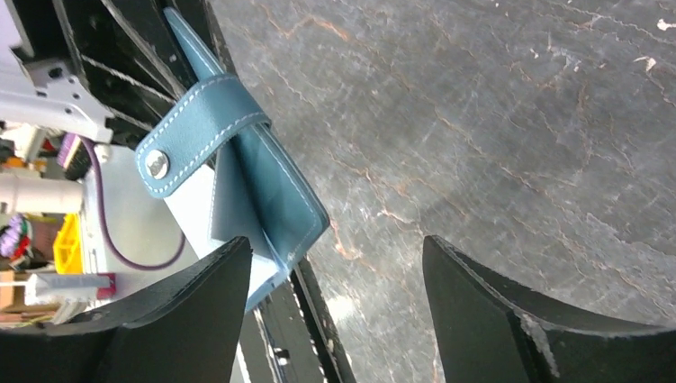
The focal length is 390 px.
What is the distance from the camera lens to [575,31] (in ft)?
0.929

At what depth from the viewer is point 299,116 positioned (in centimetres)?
46.7

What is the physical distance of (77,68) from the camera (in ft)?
0.580

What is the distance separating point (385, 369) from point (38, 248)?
365.7cm

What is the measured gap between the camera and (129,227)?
2.405 ft

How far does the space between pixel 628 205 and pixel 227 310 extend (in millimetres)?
260

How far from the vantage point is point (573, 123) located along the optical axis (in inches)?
10.87

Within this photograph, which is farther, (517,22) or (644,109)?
(517,22)

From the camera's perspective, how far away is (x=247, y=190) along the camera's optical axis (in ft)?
0.509

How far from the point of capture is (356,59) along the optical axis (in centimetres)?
41.8

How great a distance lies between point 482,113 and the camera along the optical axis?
0.321m

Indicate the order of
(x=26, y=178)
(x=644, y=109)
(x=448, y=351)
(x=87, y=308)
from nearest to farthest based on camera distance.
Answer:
(x=448, y=351)
(x=644, y=109)
(x=87, y=308)
(x=26, y=178)

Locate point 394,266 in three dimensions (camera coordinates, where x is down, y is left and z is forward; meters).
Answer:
(0.069, -0.052, 0.356)

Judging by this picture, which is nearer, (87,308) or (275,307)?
(275,307)

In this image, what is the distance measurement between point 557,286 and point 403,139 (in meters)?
0.178

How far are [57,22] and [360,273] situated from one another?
29.7 cm

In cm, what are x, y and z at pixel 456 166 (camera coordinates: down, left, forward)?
(-2.1, -10.1, 33.0)

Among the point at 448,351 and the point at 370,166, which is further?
the point at 370,166

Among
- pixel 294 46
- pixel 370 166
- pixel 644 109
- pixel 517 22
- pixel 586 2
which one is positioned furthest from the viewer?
pixel 294 46

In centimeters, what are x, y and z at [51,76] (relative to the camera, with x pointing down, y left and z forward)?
(-5.2, 13.0, 17.6)

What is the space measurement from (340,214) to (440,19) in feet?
0.687

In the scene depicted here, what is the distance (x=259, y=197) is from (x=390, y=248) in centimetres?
22.7

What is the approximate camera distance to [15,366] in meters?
0.046
